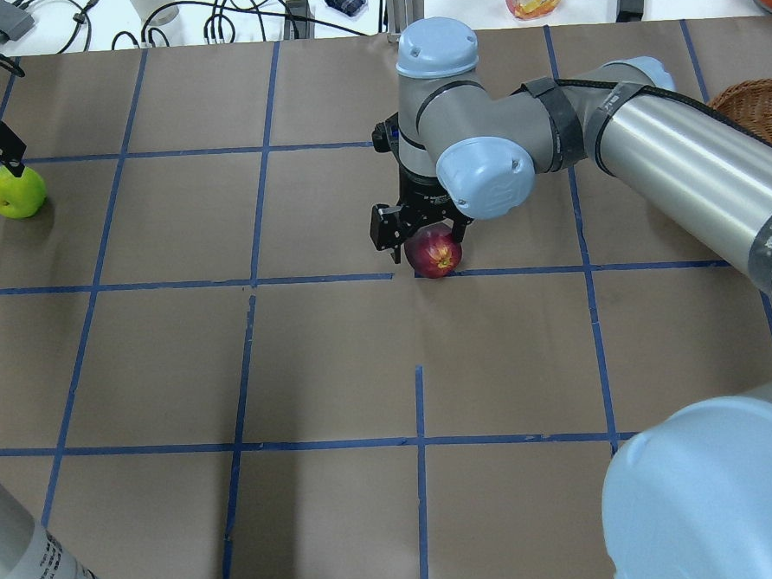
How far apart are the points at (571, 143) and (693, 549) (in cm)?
38.6
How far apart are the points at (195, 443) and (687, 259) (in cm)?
73.0
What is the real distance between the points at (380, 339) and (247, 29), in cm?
74.9
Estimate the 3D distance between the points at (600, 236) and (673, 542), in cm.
71.9
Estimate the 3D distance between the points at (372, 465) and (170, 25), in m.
0.984
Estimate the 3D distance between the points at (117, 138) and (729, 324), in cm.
99.5
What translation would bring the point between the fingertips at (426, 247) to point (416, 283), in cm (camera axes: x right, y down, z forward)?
-1.2, 5.0, 5.0
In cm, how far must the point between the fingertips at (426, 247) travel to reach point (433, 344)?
13.6
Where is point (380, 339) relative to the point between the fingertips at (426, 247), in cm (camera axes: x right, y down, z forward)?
-6.3, 12.8, 1.8
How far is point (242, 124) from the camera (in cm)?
102.6
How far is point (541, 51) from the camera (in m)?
1.042
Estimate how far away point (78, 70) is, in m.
1.093
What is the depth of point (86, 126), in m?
1.038
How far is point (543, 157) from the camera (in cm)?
53.3
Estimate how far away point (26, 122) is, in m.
1.046
